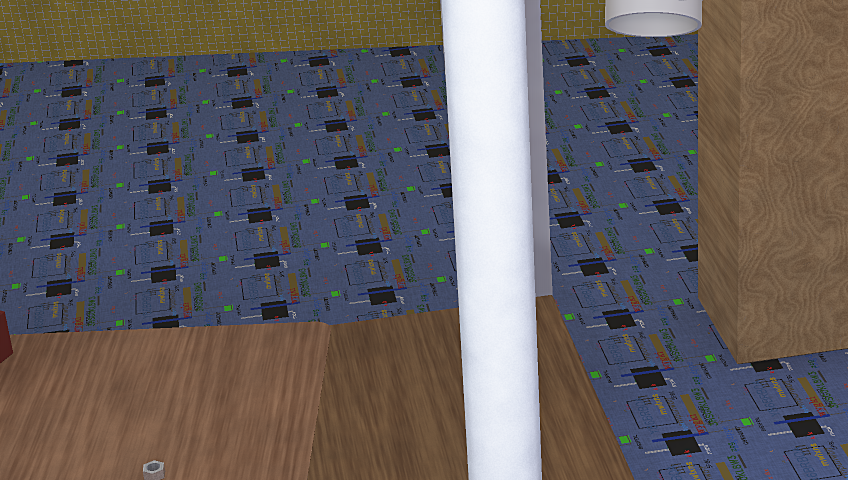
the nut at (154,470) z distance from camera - 1.42 metres
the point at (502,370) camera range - 0.91 metres
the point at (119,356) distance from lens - 1.59 metres
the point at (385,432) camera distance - 1.45 metres
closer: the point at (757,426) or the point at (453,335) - The point at (453,335)
